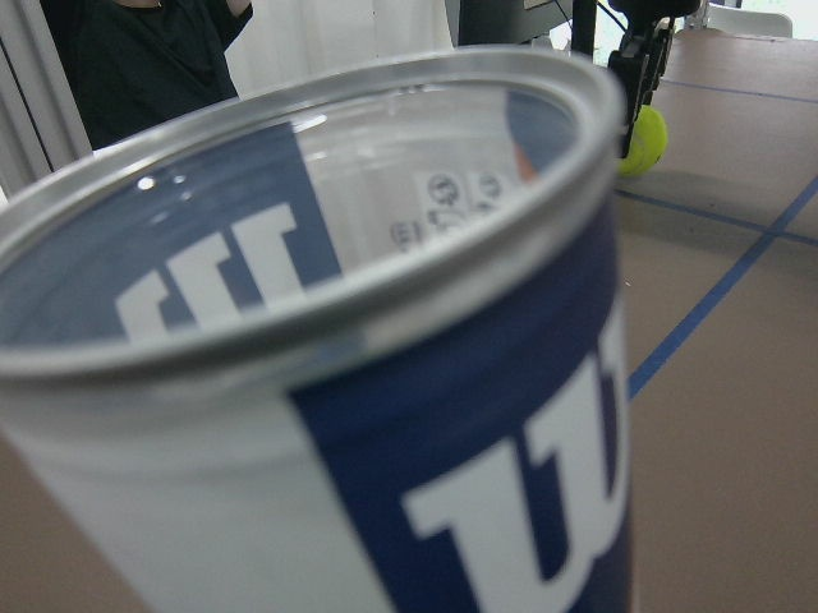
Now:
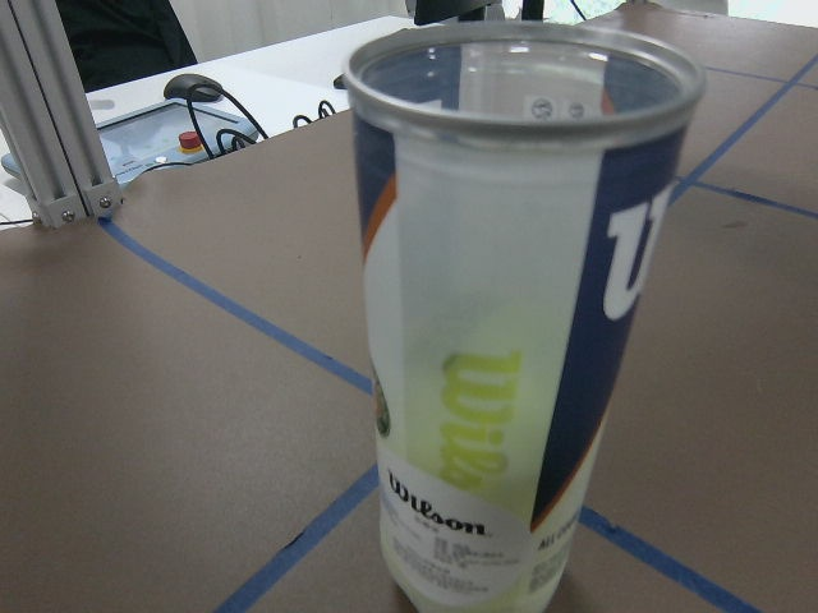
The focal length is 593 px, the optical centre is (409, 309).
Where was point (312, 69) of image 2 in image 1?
hidden
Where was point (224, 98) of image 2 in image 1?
hidden
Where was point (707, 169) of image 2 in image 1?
[797, 216]
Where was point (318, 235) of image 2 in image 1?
hidden
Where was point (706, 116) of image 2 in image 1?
[787, 152]
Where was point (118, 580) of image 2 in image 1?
out of view
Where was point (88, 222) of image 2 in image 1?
hidden
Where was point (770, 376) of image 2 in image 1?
out of view
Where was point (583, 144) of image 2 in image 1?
moved
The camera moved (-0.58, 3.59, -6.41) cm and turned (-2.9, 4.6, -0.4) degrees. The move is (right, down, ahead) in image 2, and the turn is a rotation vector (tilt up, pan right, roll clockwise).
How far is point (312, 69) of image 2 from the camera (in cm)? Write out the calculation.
In image 1: hidden, so can't triangulate
Estimated depth ≈ 125.9 cm
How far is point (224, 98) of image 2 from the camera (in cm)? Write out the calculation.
In image 1: hidden, so can't triangulate
Estimated depth ≈ 110.4 cm
